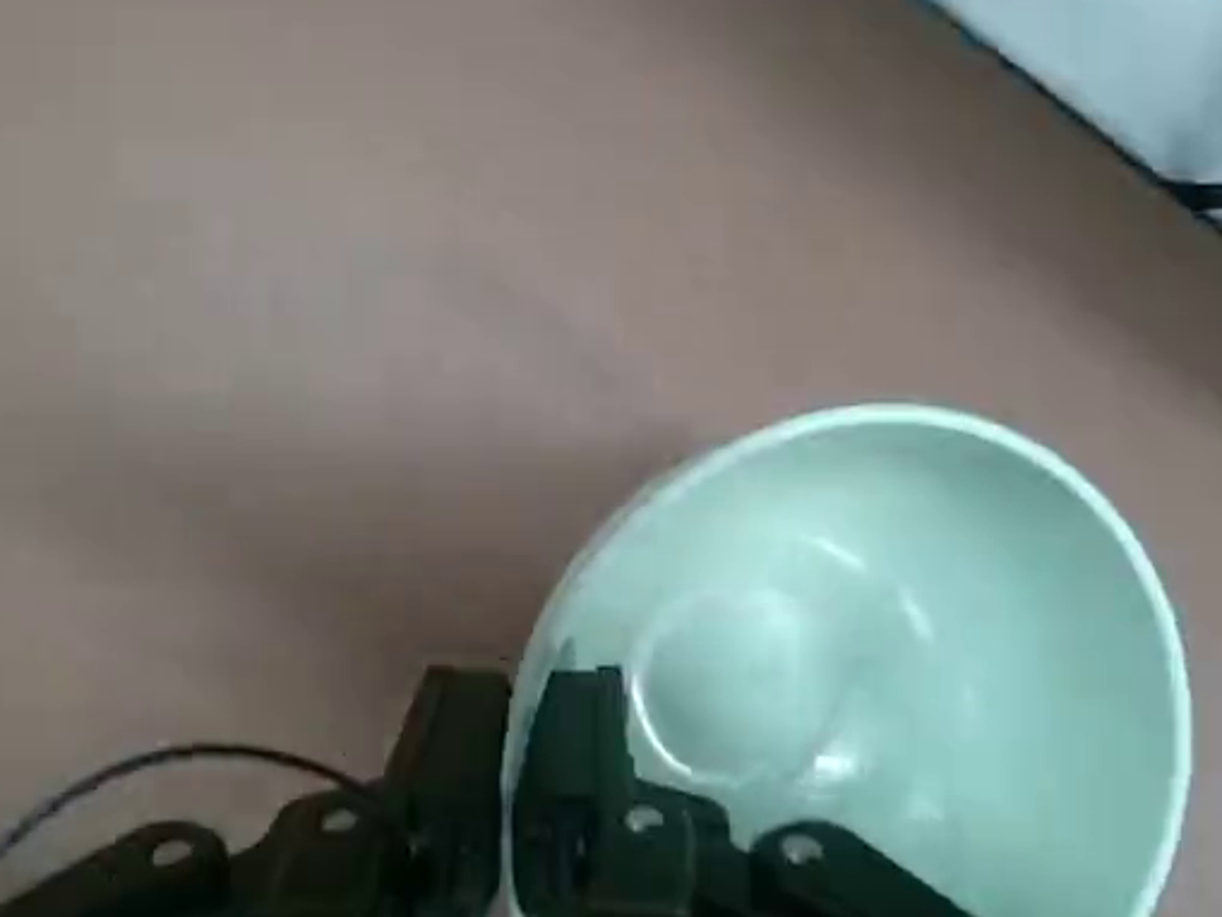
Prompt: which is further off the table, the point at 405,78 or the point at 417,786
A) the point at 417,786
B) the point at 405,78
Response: A)

